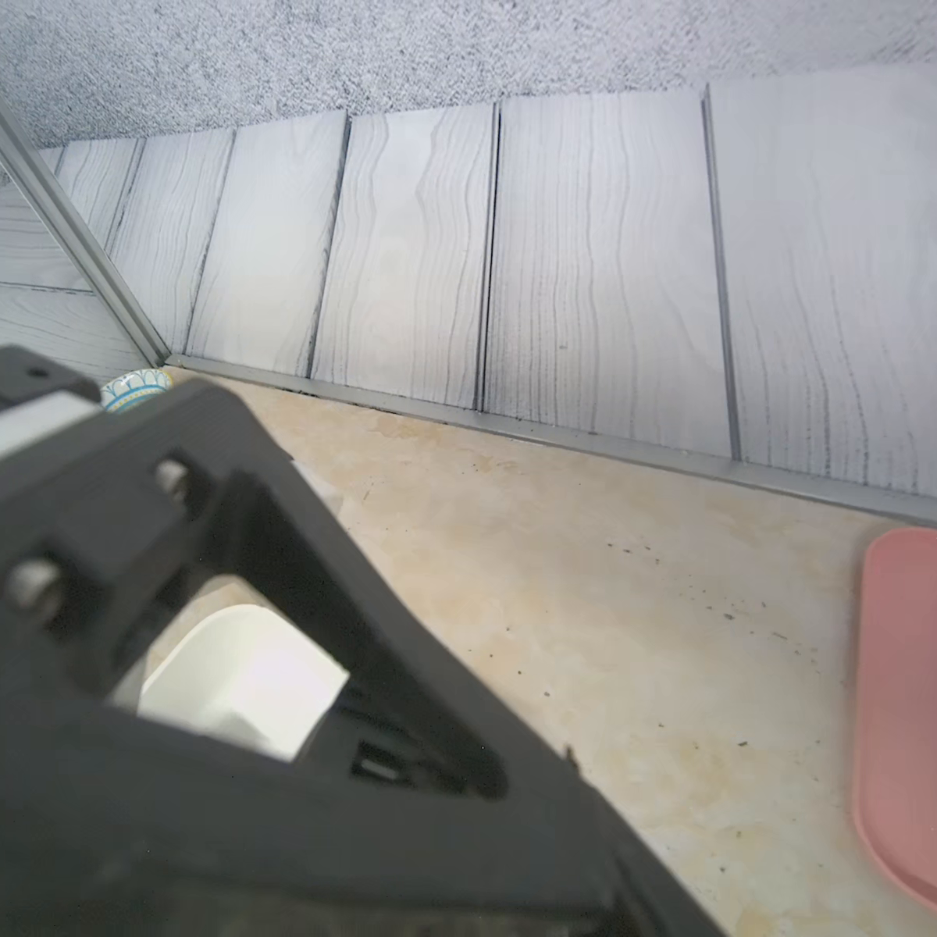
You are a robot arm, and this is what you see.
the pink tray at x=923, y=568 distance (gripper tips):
44.0 centimetres
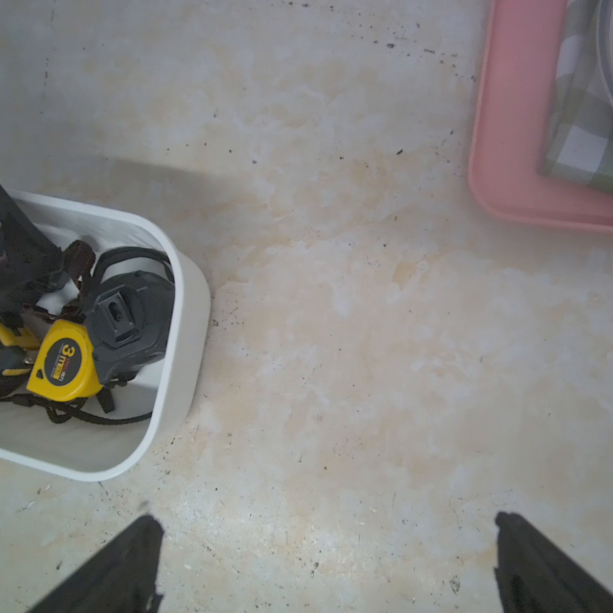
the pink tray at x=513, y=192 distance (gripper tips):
25.2 centimetres
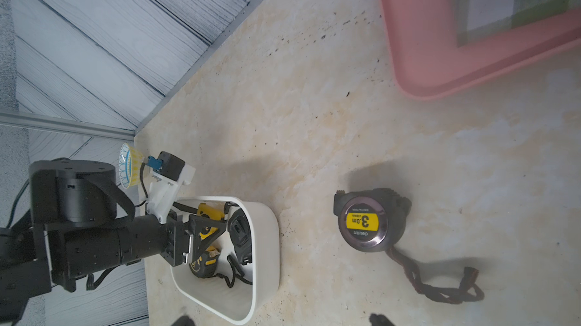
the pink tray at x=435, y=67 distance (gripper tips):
23.7 centimetres
